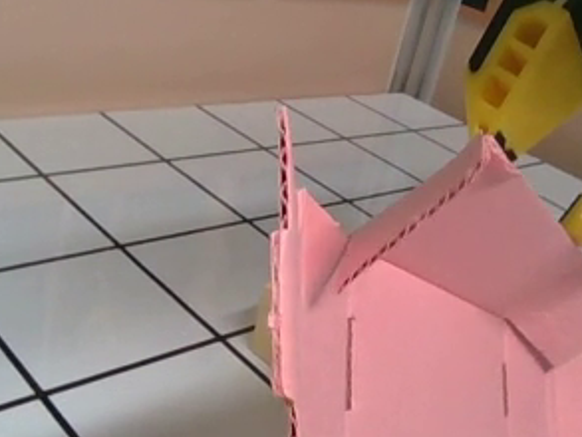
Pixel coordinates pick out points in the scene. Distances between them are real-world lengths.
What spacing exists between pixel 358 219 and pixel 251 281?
0.456ft

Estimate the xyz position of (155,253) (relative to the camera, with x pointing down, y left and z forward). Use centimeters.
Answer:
(2.1, 8.0, 46.7)

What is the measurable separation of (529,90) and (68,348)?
0.237 metres

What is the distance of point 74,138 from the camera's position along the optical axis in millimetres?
593

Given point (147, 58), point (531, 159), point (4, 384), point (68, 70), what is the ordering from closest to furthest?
point (4, 384) → point (68, 70) → point (147, 58) → point (531, 159)

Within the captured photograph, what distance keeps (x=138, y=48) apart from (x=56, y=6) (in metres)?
0.088

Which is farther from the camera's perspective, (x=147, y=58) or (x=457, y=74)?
(x=457, y=74)

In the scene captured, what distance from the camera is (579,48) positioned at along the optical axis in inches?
10.96

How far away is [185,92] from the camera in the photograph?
75.0 cm

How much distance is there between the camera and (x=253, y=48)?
0.786m

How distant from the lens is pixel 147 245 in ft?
1.557

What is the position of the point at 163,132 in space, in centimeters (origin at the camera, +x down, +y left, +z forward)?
(-7.1, 10.4, 64.5)

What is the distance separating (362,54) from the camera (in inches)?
35.45

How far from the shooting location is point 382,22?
35.48 inches

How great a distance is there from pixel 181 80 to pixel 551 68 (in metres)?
0.512

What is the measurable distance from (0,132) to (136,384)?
29.4cm

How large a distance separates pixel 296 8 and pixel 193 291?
447mm

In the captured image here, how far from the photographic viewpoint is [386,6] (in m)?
0.895

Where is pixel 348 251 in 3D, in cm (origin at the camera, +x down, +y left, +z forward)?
(0.7, -1.3, 17.2)

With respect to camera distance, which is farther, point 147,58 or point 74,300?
point 147,58

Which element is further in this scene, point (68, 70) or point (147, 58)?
point (147, 58)

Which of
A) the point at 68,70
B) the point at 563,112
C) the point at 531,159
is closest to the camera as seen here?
the point at 563,112

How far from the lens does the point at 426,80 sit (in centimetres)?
94.8
